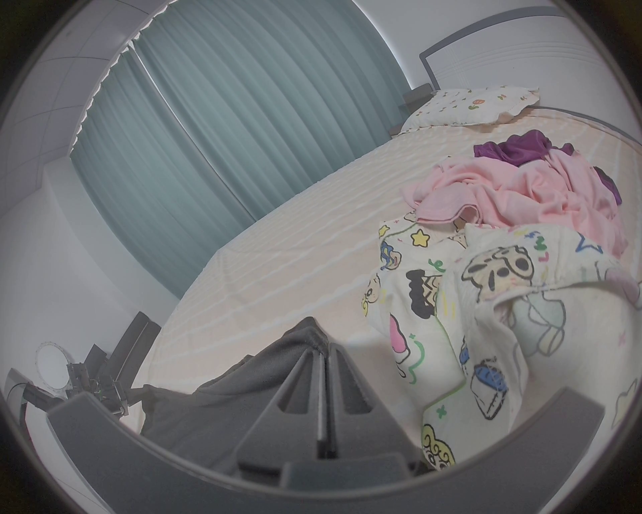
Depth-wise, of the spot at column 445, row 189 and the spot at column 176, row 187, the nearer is the spot at column 445, row 189.
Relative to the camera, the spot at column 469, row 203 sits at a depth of 131 mm.
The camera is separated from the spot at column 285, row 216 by 783 mm.
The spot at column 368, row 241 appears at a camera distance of 287 mm.
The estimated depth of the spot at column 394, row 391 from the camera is 114 mm.
